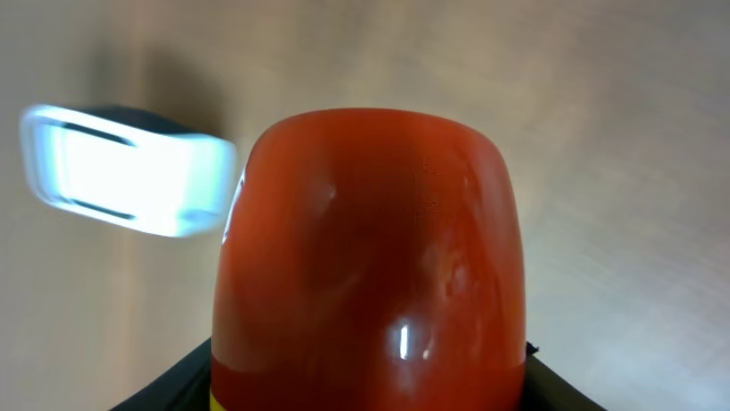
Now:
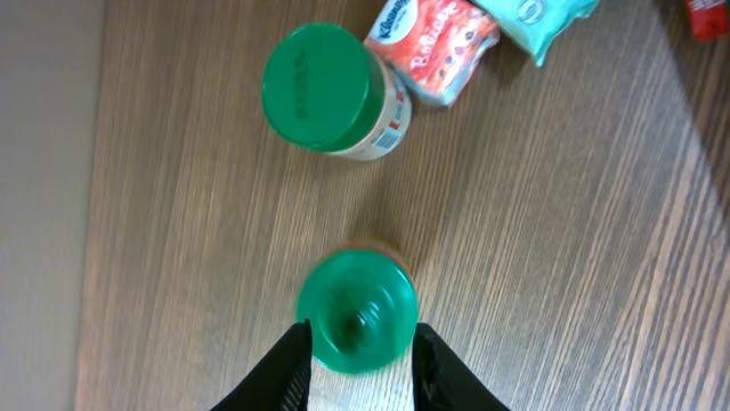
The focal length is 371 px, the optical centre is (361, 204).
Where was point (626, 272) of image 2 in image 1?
out of view
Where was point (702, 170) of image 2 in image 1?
out of view
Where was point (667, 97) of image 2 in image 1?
out of view
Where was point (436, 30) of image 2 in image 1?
out of view
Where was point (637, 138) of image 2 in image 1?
out of view
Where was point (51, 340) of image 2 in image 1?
out of view
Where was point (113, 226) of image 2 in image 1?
out of view
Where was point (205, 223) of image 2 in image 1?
out of view
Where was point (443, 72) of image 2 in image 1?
out of view
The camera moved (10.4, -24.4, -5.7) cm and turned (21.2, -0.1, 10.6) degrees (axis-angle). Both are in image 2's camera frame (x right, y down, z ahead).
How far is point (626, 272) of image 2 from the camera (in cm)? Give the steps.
Match in image 1: out of view, so can't triangulate
Depth by eye ≈ 21.5 cm
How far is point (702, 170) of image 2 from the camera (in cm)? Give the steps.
Match in image 1: out of view, so can't triangulate
Depth by eye ≈ 20.2 cm
